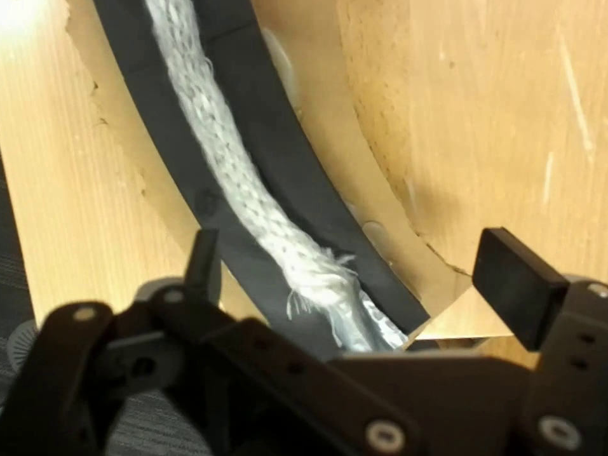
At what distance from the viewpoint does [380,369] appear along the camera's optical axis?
0.094 metres

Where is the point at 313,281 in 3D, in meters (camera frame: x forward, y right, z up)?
(0.205, 0.004, -0.024)

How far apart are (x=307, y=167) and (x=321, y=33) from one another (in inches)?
2.49

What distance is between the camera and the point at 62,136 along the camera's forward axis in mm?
278

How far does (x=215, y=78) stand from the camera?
0.195 meters

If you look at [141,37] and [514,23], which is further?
[514,23]

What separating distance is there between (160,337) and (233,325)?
0.019 meters

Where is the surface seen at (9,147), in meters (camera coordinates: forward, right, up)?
(0.279, -0.184, 0.050)

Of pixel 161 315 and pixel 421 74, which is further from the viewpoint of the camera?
pixel 421 74

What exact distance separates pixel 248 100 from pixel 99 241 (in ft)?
0.519

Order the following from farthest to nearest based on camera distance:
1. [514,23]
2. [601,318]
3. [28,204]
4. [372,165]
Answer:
[28,204]
[514,23]
[372,165]
[601,318]

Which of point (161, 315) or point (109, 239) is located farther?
point (109, 239)

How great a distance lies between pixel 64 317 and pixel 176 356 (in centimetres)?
2.6

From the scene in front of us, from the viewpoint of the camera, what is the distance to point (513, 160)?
0.286 meters

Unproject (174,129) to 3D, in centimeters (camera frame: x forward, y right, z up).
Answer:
(20.1, -5.7, 4.3)

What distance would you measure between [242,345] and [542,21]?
26.8 centimetres

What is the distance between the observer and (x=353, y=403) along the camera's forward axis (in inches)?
2.99

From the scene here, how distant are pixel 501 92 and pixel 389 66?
67 mm

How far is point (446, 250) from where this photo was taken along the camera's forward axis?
29.9 centimetres

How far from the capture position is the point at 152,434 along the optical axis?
1381 mm

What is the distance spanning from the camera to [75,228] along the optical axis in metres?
0.293

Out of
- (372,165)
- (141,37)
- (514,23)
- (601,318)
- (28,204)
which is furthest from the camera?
(28,204)

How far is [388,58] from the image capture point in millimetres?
270
